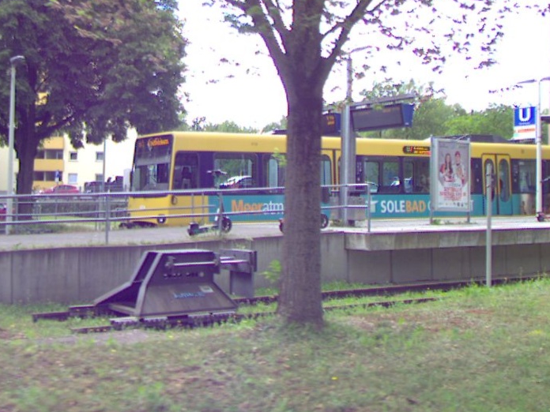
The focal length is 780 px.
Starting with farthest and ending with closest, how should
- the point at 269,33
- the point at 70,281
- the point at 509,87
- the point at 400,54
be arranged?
the point at 509,87
the point at 70,281
the point at 400,54
the point at 269,33

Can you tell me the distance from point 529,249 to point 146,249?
1014cm

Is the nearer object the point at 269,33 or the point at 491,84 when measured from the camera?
the point at 269,33

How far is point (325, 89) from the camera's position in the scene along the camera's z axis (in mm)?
6850

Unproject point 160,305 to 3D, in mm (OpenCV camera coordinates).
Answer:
(-1594, 1324, 10812)

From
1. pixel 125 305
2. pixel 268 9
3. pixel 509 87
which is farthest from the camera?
pixel 509 87

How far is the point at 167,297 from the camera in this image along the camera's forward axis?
1106cm

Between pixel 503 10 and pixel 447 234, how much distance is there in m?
10.5

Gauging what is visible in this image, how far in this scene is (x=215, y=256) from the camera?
38.7 feet

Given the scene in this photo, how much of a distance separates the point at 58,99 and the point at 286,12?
72.3 feet

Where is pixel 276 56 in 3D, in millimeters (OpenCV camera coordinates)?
(-10, -1226, 6786)

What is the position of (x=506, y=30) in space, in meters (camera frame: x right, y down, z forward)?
(2.14, -1.62, 8.06)

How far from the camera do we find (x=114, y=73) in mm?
26711

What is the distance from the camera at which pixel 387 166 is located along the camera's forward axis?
2929 cm

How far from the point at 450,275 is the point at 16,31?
16.1 metres

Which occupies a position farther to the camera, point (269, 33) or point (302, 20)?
point (269, 33)

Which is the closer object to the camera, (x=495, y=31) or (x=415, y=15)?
(x=415, y=15)

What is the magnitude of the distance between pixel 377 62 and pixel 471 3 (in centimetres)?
183

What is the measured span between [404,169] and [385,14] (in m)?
19.0

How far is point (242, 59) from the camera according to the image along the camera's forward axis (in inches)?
299

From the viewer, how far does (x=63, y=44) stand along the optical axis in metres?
26.7

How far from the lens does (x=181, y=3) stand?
7.42 m

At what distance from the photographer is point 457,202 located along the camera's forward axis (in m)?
22.4
